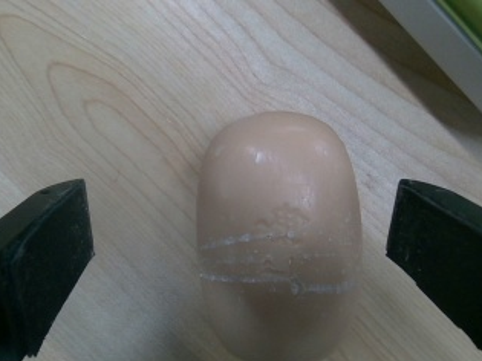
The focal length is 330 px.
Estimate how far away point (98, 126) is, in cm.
13.7
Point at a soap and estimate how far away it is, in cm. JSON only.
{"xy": [279, 217], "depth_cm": 10.4}
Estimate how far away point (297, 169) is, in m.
0.10
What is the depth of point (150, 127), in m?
0.14
